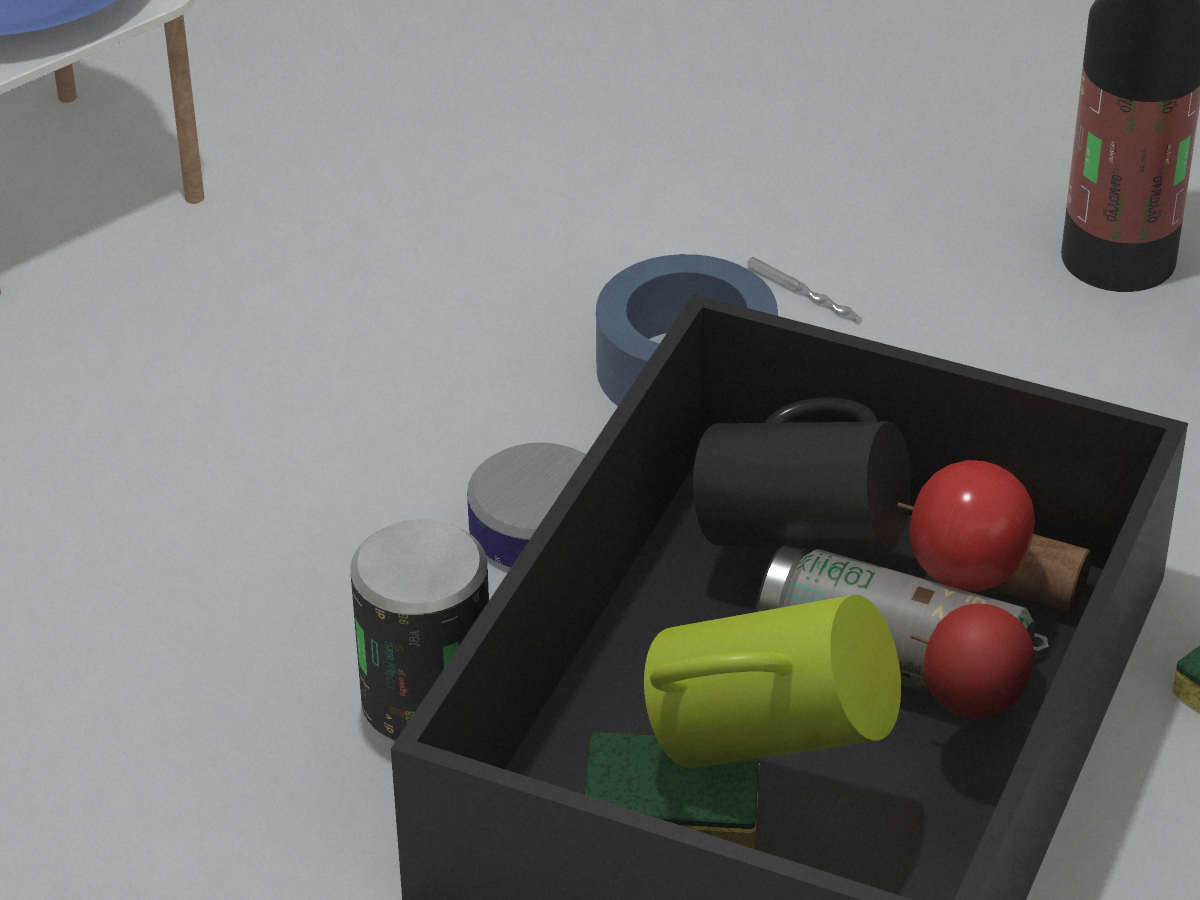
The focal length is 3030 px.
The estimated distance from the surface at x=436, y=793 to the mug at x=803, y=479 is 0.3 m.
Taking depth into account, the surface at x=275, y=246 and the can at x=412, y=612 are 0.5 m apart.
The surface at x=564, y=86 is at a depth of 2.2 m.
